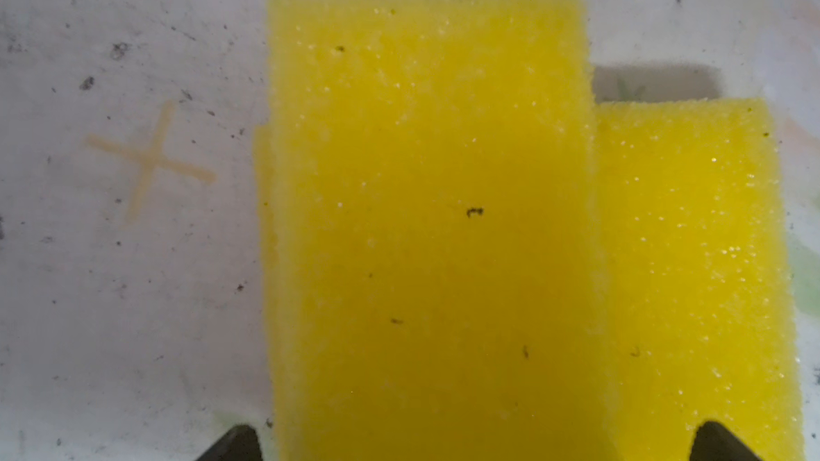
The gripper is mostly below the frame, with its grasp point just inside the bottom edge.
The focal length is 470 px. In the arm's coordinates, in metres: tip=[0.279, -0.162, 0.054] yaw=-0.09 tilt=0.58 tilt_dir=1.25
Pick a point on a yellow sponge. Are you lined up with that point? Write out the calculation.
Yellow sponge: pixel (442, 360)
Spot straight below the gripper: (474, 458)
Offset right in the picture ~ -0.007 m
Offset up in the picture ~ 0.018 m
Picture right, in the arm's axes = (cos(yaw), sin(yaw)) = (cos(-0.09), sin(-0.09)) = (0.996, -0.090)
Picture up, in the arm's axes = (-sin(yaw), cos(yaw)) = (0.090, 0.996)
Move = offset right * picture right + offset up * picture up = -0.007 * (0.996, -0.090) + 0.018 * (0.090, 0.996) = (-0.005, 0.019) m
Goal = tip + move = (0.279, -0.162) + (-0.005, 0.019) = (0.274, -0.143) m
Distance to move = sqrt((-0.005)**2 + 0.019**2) = 0.01965 m
Lined up (within 0.02 m)? 0.01965 < 0.02, so yes
